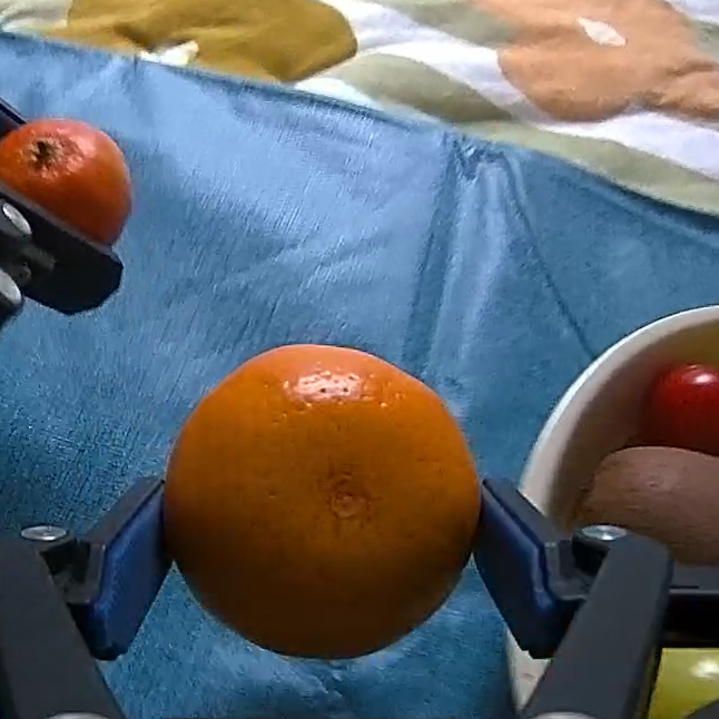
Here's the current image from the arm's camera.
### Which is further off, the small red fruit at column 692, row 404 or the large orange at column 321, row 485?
small red fruit

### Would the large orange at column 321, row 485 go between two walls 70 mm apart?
Yes

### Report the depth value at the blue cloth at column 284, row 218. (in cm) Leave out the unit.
27.7

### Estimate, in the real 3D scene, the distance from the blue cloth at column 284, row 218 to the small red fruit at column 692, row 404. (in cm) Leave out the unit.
14.3

